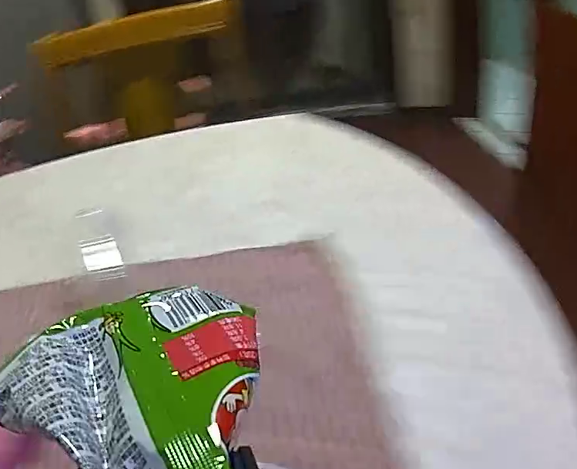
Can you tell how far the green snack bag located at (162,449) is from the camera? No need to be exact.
approximately 92 mm
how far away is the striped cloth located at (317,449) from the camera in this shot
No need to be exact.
approximately 270 mm
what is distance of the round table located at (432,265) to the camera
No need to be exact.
approximately 417 mm
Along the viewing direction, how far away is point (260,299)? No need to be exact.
approximately 386 mm
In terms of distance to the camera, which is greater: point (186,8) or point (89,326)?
point (186,8)
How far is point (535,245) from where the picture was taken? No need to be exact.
approximately 1724 mm
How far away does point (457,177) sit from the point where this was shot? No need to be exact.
approximately 2150 mm
